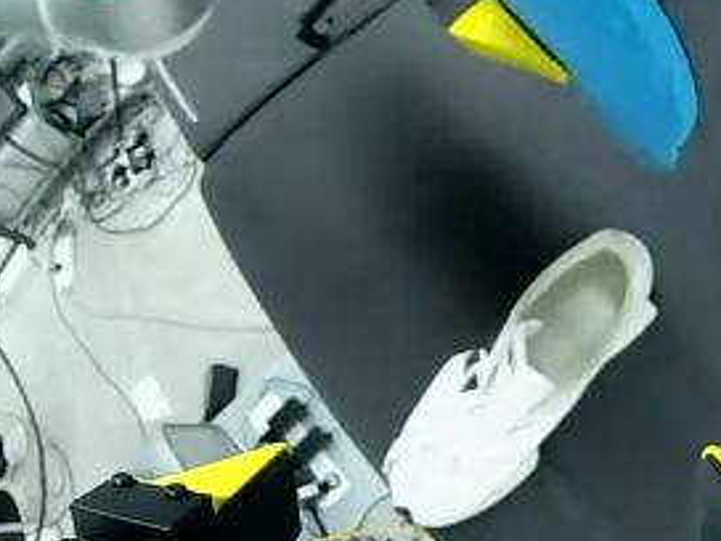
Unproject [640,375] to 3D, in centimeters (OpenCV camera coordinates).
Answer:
(23.7, 9.3, 43.5)

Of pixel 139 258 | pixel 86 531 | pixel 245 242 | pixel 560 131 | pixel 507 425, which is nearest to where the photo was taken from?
pixel 86 531

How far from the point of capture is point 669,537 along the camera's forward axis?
0.392 m

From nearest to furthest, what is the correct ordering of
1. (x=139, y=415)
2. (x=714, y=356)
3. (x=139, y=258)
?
(x=714, y=356), (x=139, y=415), (x=139, y=258)

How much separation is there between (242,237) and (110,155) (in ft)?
4.663

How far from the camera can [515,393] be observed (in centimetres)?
35.4

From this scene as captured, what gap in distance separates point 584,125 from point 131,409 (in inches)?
58.23

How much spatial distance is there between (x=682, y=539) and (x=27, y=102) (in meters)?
2.000

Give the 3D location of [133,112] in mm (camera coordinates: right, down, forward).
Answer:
(-812, -526, 1796)

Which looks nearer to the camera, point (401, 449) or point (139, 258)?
point (401, 449)

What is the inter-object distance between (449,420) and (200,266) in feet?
4.149

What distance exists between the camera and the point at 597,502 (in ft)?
1.388

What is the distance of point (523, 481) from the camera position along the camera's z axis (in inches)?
17.72

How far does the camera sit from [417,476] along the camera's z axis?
1.369 feet

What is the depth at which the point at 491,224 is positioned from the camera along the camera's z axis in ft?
1.685

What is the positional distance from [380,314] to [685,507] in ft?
1.087

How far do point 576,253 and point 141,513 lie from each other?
379 mm

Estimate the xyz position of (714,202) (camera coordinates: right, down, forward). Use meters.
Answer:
(0.323, -0.064, 0.443)

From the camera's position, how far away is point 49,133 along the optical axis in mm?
1651

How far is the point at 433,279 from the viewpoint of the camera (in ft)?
1.709

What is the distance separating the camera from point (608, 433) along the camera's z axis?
433 mm

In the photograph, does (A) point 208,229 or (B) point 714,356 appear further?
(A) point 208,229

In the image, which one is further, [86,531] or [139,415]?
[139,415]
